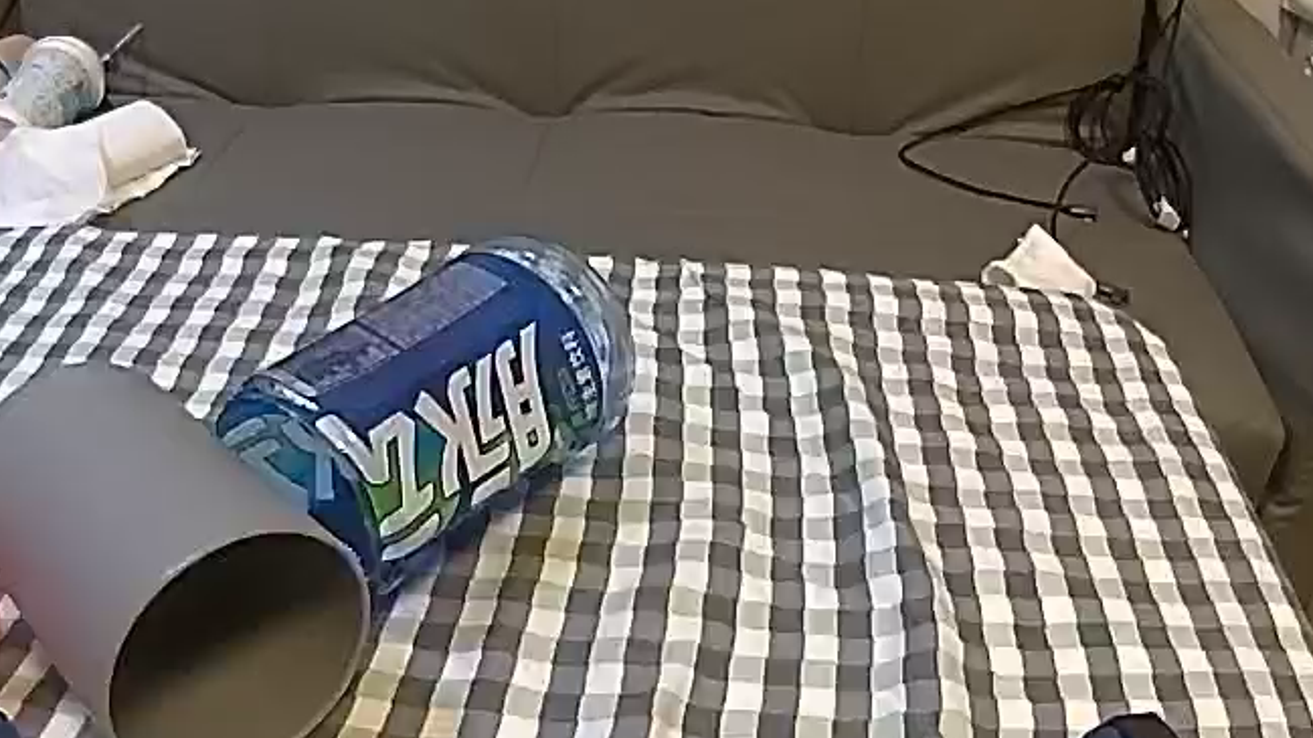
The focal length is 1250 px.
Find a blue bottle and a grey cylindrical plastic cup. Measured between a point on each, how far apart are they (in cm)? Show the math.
Blue bottle: at (409, 421), depth ≈ 30.9 cm
Grey cylindrical plastic cup: at (207, 621), depth ≈ 30.8 cm
Difference across the image ≈ 7.5 cm
Depth difference = 30.9 - 30.8 = 0.1 cm
Straight-line distance = sqrt(difference across the image^2 + depth difference^2) = sqrt(7.5^2 + 0.1^2) = 7.5 cm
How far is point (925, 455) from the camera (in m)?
0.392
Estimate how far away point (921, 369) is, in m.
0.438
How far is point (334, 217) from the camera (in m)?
0.989
